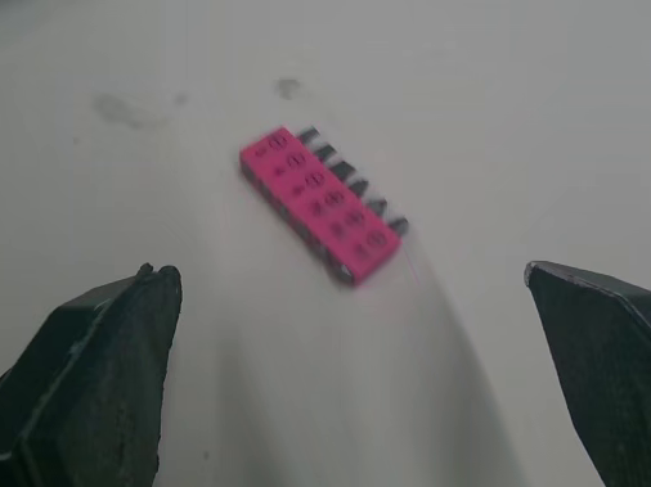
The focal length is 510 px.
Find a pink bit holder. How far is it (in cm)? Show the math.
Position in the image: (320, 206)
Endpoints: (254, 143), (381, 265)
Span in the image = √((381 − 254)² + (265 − 143)²) = 176 px
Actual span ≈ 5.1 cm
Distance = focal length × actual span ÷ span in the image = 510 × 5.1 ÷ 176 = 14.8 cm
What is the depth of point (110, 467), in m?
0.064
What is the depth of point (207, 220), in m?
0.143
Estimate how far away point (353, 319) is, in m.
0.131
